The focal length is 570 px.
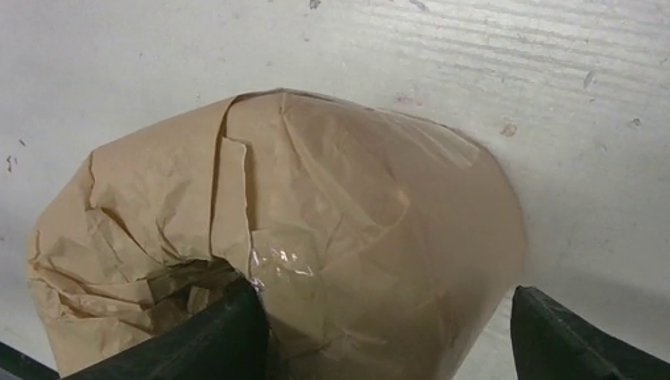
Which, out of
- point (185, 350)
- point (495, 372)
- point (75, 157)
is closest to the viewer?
point (185, 350)

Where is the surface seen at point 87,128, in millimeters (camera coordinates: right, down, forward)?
(-121, -30, 301)

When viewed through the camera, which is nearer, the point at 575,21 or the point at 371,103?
the point at 575,21

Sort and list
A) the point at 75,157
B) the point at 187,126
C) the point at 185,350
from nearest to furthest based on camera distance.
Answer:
the point at 185,350 → the point at 187,126 → the point at 75,157

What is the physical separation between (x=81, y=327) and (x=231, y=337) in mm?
51

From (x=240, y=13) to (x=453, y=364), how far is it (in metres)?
0.182

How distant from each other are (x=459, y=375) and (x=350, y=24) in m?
0.147

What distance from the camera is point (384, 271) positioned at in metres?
0.110

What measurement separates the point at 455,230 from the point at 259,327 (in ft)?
0.166

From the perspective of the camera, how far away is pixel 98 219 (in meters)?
0.137

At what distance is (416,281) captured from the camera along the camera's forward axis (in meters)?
0.110

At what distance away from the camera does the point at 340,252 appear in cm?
11.1

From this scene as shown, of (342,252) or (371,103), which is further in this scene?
(371,103)

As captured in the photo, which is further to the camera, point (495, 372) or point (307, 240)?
point (495, 372)

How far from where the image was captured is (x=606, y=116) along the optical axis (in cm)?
19.0

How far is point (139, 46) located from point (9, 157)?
11.0 cm

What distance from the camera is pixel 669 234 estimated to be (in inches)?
7.25

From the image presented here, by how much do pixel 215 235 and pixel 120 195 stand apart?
2.7 cm

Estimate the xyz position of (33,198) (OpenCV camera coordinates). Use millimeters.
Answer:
(-160, 5, 325)

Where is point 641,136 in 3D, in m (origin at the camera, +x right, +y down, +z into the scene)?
(0.105, -0.018, 0.185)

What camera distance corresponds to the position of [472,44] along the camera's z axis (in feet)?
0.684

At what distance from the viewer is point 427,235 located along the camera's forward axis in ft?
0.382

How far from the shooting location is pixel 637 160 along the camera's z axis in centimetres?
18.7
